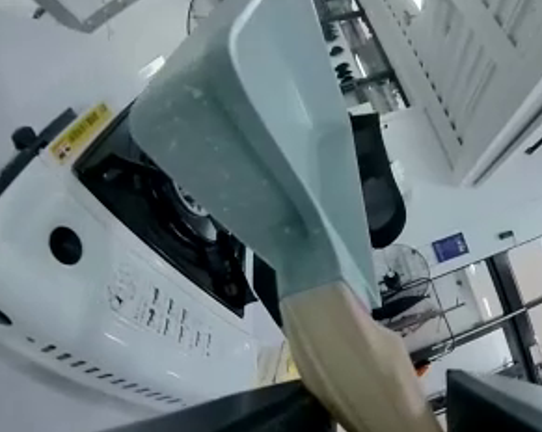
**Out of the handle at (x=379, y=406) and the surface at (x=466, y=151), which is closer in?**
It's the handle at (x=379, y=406).

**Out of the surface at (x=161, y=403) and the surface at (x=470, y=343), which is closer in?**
It's the surface at (x=161, y=403).

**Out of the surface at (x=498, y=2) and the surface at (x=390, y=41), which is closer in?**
It's the surface at (x=498, y=2).

